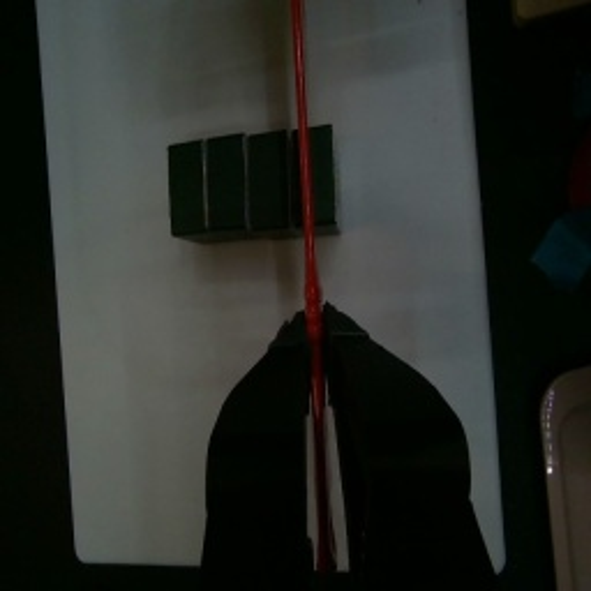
From the lens, the spot at pixel (564, 225) is about 18.0 cm away.
Taking depth into account, the spot at pixel (527, 435) and the spot at pixel (564, 225) are 8.3 cm apart.
In this image, the depth of the spot at pixel (527, 435) is roughly 18.6 cm.
From the lens, the spot at pixel (130, 382) is about 23.2 cm away.
As for the spot at pixel (402, 190) and the spot at pixel (3, 257), the farther away is the spot at pixel (3, 257).
In this image, the depth of the spot at pixel (109, 51) is roughly 23.0 cm.
From where the picture was taken, the spot at pixel (42, 398) is about 24.6 cm away.
The actual distance between the spot at pixel (402, 190) and the spot at pixel (42, 398) is close to 25.6 cm.
